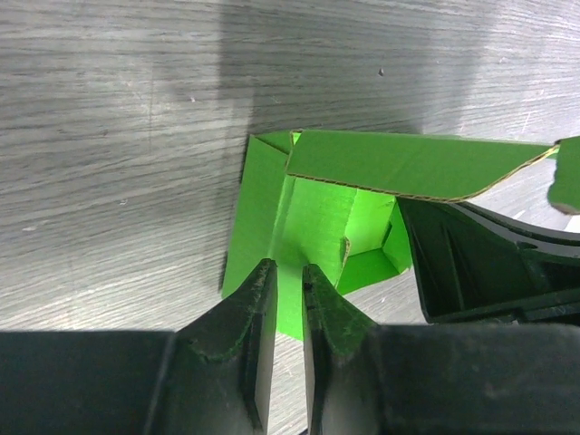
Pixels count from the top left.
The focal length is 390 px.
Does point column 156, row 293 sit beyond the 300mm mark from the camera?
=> nope
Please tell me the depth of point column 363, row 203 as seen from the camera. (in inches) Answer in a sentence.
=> Seen from the camera, point column 363, row 203 lies at a depth of 8.9in.
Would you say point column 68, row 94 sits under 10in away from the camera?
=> yep
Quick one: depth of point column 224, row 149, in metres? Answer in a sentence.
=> The range from the camera to point column 224, row 149 is 0.151m.
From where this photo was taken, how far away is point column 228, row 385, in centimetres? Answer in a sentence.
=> Point column 228, row 385 sits 5.0cm from the camera.
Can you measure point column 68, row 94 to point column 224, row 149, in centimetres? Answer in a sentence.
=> The estimated distance from point column 224, row 149 to point column 68, row 94 is 5.6cm.
